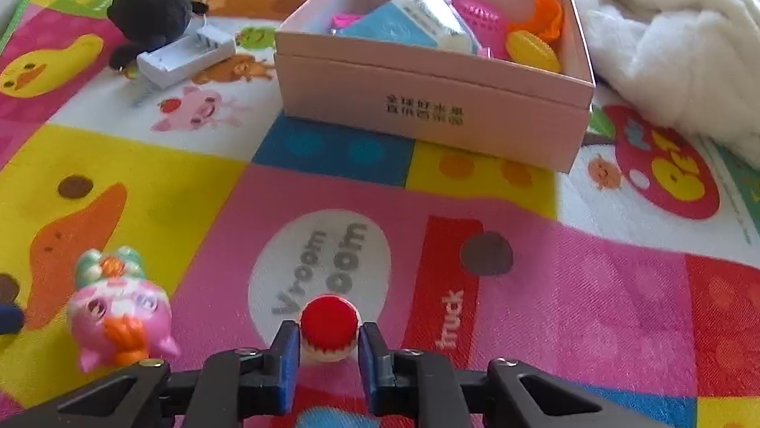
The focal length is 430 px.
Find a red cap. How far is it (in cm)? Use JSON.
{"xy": [328, 321], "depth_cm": 13.9}
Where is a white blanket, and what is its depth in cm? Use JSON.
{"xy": [676, 35], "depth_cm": 26.0}
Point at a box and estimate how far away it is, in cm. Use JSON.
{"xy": [493, 106], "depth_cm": 22.8}
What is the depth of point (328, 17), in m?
0.31
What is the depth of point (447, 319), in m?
0.20
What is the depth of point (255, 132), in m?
0.29
